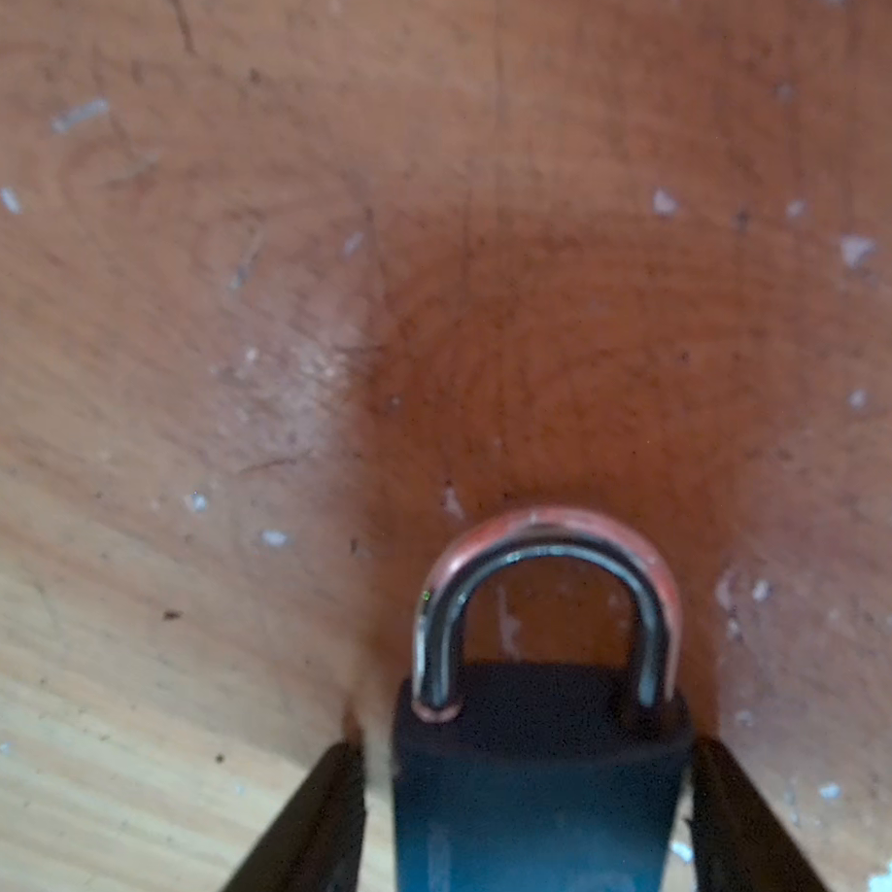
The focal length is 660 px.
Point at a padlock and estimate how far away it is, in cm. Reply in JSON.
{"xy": [539, 754], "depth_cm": 7.9}
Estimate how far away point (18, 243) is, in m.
0.07
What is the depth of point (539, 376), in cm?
7.4
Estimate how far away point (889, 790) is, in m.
0.10
